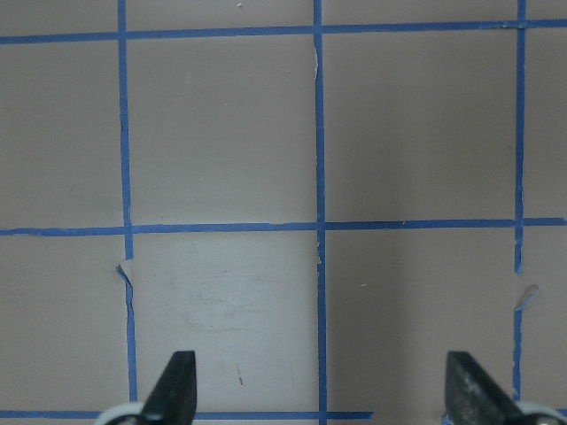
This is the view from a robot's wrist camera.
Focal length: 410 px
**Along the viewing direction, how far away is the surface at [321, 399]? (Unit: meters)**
Roughly 0.52 m.

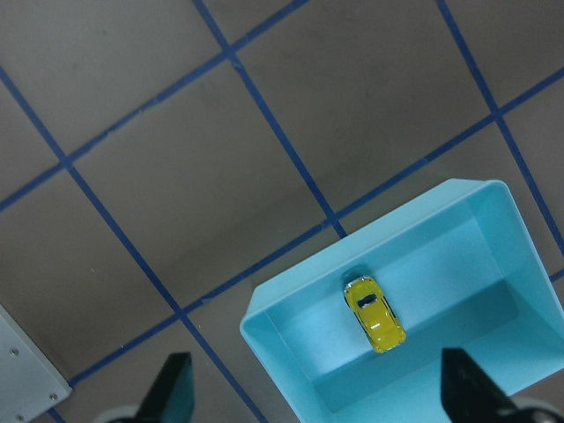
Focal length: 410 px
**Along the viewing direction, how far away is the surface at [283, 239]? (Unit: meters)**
Roughly 0.53 m.

